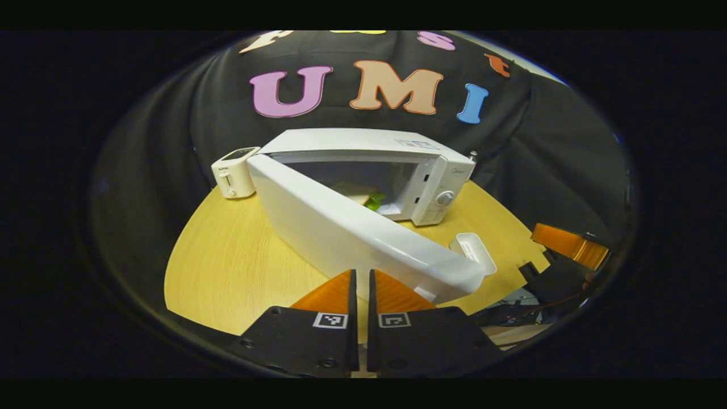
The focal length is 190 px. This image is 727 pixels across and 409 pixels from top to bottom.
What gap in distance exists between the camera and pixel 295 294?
0.918ft

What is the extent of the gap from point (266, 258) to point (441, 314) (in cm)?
37.3

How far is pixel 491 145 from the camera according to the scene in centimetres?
68.0

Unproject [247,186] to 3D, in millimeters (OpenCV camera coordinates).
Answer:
(-364, -77, 483)

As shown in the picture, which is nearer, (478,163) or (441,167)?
(441,167)

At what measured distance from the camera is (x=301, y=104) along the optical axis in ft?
1.69

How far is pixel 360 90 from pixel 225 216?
0.62 meters

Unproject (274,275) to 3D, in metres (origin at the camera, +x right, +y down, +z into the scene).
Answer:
(-0.179, 0.153, 0.308)

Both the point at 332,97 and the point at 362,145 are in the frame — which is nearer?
the point at 362,145

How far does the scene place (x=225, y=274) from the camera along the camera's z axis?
277 millimetres

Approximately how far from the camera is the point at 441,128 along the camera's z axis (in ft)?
2.10

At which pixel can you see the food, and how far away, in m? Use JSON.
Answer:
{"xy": [363, 196], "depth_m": 0.405}

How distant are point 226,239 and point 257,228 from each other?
0.09m

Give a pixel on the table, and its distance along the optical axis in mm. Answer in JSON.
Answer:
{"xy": [226, 267], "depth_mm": 292}

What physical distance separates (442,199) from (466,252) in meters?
0.15

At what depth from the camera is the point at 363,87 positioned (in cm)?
48.5

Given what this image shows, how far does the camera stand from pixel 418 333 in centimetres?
5.7

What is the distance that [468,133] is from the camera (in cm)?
67.3

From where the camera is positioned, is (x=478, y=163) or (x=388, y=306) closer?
(x=388, y=306)

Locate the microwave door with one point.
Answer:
(352, 233)

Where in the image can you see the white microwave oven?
(369, 164)
